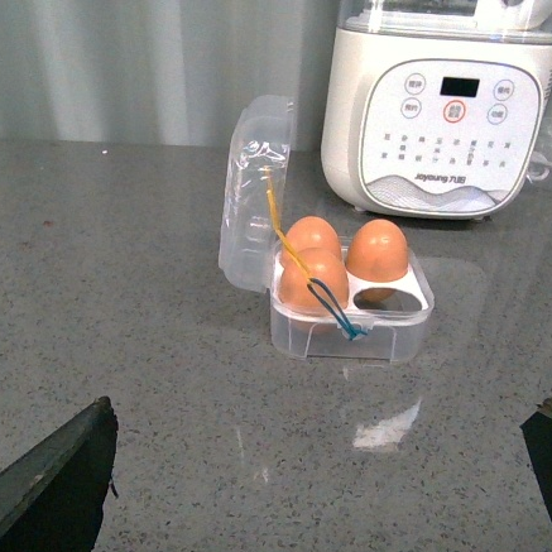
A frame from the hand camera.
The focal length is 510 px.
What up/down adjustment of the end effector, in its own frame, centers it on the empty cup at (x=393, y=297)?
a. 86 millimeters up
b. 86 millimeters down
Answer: b
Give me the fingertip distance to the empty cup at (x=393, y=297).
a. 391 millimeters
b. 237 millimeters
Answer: b
